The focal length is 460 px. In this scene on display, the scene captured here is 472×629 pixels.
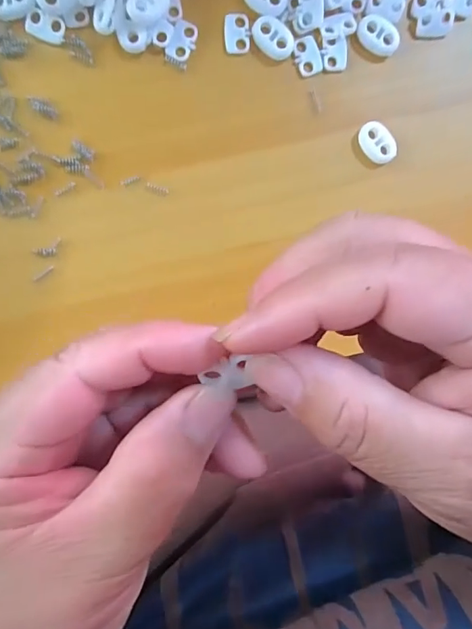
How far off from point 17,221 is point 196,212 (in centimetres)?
9.0

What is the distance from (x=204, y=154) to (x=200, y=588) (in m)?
0.202

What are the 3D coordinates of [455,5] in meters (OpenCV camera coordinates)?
(0.110, -0.155, 0.233)

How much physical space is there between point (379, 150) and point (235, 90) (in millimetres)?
80

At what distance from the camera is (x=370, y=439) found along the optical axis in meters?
0.109

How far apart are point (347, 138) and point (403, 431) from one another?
181mm

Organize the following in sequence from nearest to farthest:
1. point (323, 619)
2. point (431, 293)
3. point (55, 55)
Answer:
point (431, 293)
point (323, 619)
point (55, 55)

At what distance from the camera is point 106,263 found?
24.0 centimetres

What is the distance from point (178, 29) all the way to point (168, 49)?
1.1 centimetres

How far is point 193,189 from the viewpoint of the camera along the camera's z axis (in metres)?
0.239

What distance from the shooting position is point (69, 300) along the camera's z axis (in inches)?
9.52

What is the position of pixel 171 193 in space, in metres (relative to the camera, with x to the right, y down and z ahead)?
(-0.033, -0.062, 0.238)

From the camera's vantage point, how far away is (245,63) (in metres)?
0.234

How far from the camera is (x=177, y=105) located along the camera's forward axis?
0.234 m

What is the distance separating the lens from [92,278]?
0.241 meters

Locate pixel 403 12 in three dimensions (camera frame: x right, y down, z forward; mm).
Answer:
(84, -152, 233)

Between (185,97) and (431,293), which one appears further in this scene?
(185,97)

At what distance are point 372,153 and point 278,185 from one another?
51mm

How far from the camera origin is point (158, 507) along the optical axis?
4.59 inches

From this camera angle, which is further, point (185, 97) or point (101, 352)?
point (185, 97)

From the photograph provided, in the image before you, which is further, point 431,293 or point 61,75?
point 61,75

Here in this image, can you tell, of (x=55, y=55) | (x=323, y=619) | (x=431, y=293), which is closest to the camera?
(x=431, y=293)

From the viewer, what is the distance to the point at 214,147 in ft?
0.779
